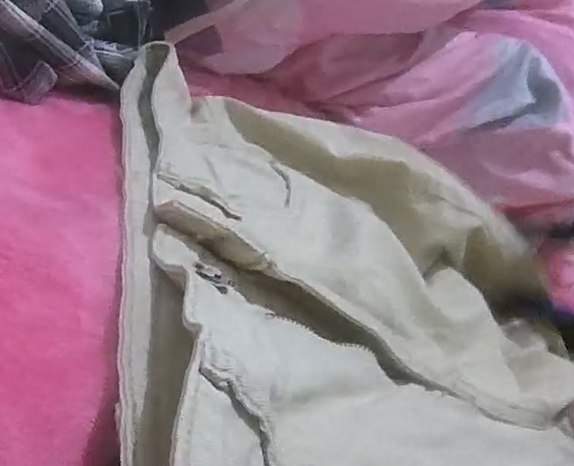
Q: Compute the depth of the pink quilt at (x=454, y=39) in camera coordinates. Report lengths in m.
A: 0.788 m
Q: Quick one: how much further out is the point at (x=359, y=66) than the point at (x=94, y=252) in m?
A: 0.482 m
Q: Straight-line distance, the pink quilt at (x=454, y=39) to the point at (x=115, y=307) in m?
A: 0.698 m
Q: depth of the point at (x=477, y=174)
Report lengths in m.
A: 0.741 m
Q: Which object has the greater depth, the point at (x=35, y=118) or the point at (x=115, y=307)?
A: The point at (x=35, y=118)
